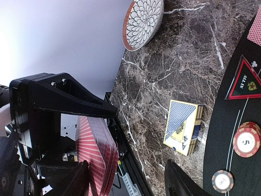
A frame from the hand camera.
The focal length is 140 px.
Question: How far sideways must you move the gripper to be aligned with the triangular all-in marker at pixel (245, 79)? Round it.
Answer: right by 0.16 m

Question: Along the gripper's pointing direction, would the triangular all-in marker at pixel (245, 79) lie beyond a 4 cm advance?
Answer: yes

